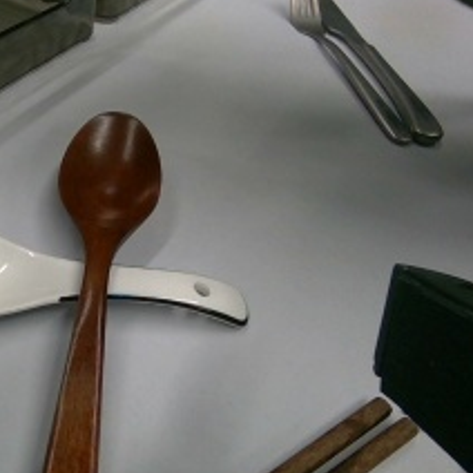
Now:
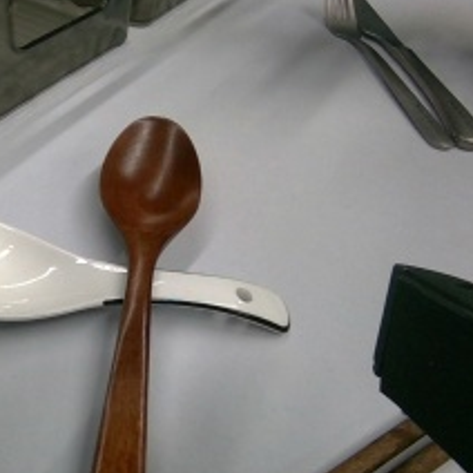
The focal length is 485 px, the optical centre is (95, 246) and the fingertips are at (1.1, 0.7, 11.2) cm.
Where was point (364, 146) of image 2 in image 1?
[326, 141]
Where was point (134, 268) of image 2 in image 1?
[91, 264]
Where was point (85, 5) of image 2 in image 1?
[51, 1]
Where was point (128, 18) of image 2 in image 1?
[93, 14]
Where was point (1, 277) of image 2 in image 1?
out of view
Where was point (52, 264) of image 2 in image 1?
[7, 261]
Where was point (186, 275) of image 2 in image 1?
[145, 270]
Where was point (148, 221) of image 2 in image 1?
[106, 217]
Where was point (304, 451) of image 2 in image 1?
[259, 444]
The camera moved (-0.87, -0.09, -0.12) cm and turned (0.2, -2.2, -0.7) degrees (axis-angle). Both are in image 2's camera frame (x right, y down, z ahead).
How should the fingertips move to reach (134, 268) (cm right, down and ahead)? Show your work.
In image 1: (91, 264)
Lens distortion: small
Without the rotation = (91, 264) rotated by (-0.2, 2.2, 0.7) degrees = (109, 266)
Shift in x = 109 - 134 = -25 px
Pixels from centre = 109 - 95 = 14 px
Depth = (focal length × move right - pixels from centre × move ahead) / shift = (485 × (-0.87) - 14 × (-0.12)) / (-25) = (-421.95 - (-1.68)) / (-25) = -420.27 / (-25) = 16.8 cm
Right of the camera = (x - centre x) × depth / focal length = (134 - 95) × 16.8 / 485 = 1.4 cm
Down from the camera = (y - centre y) × depth / focal length = (268 - 246) × 16.8 / 485 = 0.8 cm
From the fingertips = (right, down, depth) - fingertips = (1.4, 0.8, 16.8) - (1.1, 0.7, 11.2) = (0.3, 0.1, 5.6) cm
Would closing now pinch that exact spot? no
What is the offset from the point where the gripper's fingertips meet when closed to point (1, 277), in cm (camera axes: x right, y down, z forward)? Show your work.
In image 1: out of view, so can't triangulate
Depth ≈ 16.9 cm
Right of the camera = (x - centre x) × depth / focal length = (1 - 95) × 16.9 / 485 = -3.3 cm
Down from the camera = (y - centre y) × depth / focal length = (277 - 246) × 16.9 / 485 = 1.1 cm
From the fingertips = (right, down, depth) - fingertips = (-3.3, 1.1, 16.9) - (1.1, 0.7, 11.2) = (-4.4, 0.4, 5.7) cm
Would closing now pinch that exact spot? no
